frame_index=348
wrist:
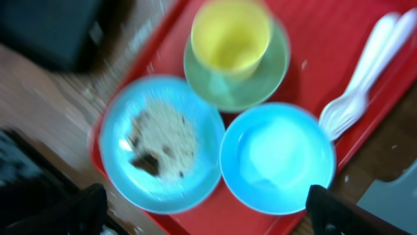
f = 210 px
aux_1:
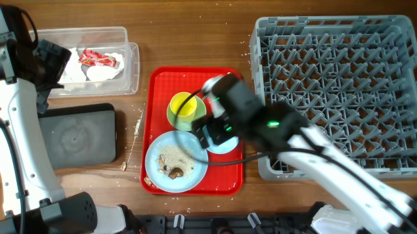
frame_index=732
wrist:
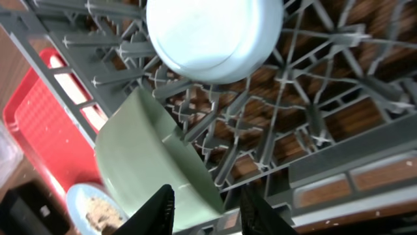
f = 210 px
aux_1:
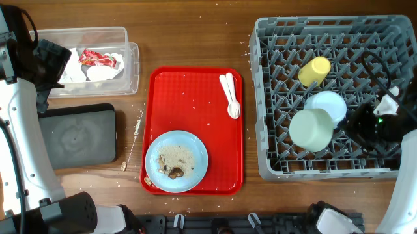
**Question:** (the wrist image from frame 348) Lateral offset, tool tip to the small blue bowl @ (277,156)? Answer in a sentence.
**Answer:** To line the gripper up with the small blue bowl @ (277,156), it needs to move 4 inches to the right.

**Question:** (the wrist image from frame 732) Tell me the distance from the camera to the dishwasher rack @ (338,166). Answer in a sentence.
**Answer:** The camera sees the dishwasher rack @ (338,166) at a depth of 8 inches.

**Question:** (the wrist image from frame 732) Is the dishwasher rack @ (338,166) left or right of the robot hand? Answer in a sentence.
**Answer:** Relative to the gripper, the dishwasher rack @ (338,166) is on the right.

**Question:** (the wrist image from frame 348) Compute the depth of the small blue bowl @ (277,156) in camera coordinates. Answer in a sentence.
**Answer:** By my estimate, the small blue bowl @ (277,156) is 11 inches from the camera.

